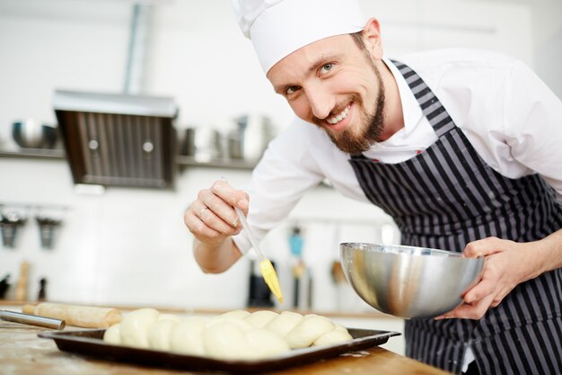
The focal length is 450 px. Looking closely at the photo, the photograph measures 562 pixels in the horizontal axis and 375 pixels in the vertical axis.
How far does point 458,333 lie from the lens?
3.95 ft

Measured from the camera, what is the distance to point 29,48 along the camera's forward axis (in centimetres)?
312

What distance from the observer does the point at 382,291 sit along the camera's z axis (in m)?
0.81

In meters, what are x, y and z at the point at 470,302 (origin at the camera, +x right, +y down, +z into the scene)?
(0.36, 0.22, 0.85)

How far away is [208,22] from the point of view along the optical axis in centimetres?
330

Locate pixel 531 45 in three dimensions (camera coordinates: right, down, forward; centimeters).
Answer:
(188, -107, 339)

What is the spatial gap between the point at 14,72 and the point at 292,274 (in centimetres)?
233

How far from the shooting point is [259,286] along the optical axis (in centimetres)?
278

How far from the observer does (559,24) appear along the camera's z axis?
3283 millimetres

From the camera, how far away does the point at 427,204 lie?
1257mm

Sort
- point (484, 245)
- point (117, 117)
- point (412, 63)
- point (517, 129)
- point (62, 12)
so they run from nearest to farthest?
point (484, 245), point (517, 129), point (412, 63), point (117, 117), point (62, 12)

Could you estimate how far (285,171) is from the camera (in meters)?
1.48

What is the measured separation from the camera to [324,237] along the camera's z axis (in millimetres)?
3141

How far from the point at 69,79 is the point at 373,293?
9.74 feet

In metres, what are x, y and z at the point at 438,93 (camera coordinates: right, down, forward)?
(0.42, -0.25, 1.20)

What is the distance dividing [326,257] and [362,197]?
5.61 feet

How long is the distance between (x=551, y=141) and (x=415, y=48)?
2547 millimetres

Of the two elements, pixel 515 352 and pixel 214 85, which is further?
pixel 214 85

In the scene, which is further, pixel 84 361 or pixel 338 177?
pixel 338 177

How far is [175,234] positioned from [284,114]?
113 cm

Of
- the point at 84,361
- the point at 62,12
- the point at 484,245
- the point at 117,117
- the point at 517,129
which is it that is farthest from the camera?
the point at 62,12

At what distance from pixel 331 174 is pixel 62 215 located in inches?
89.1
